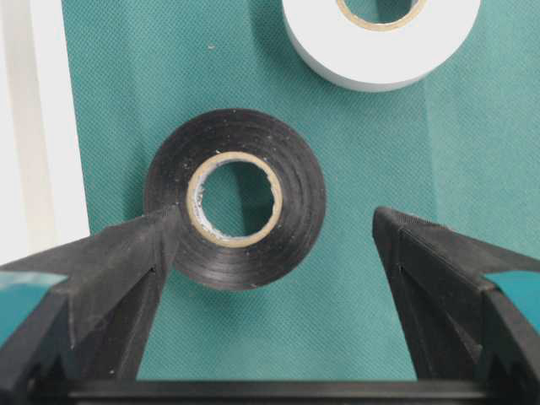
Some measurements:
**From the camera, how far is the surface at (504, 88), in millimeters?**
Roughly 220 mm.

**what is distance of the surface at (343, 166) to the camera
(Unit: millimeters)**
About 222 mm.

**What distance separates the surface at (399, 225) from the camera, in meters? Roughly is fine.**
I'd say 0.14 m.

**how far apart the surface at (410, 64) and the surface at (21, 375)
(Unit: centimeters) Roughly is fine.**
roughly 17 cm

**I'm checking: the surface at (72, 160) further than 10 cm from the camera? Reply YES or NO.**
YES

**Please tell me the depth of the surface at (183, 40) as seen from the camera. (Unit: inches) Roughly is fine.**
I'd say 9 in.

